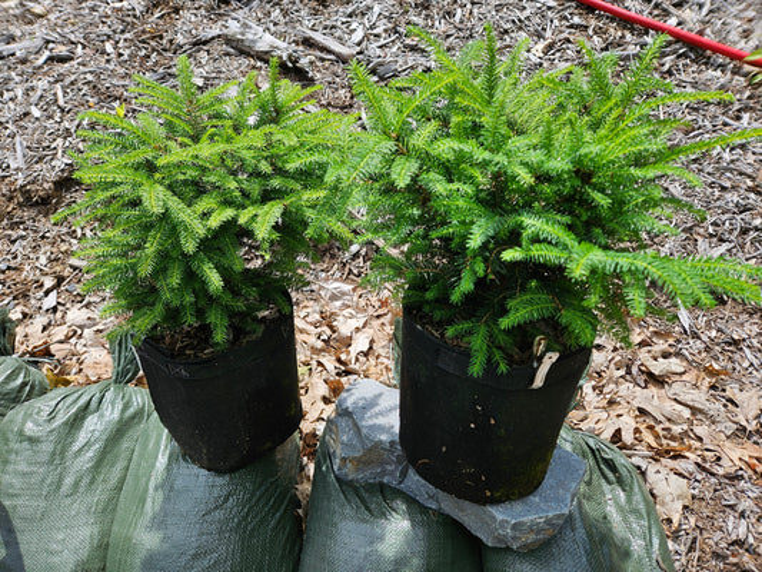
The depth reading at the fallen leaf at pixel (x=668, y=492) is 1.035 metres.
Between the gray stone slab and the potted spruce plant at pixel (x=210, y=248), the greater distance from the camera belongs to the gray stone slab.
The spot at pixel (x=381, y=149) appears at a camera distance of 0.687 metres.
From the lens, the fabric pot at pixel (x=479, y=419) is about 0.795 metres away.
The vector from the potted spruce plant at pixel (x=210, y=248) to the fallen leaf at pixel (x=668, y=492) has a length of 0.721 metres.
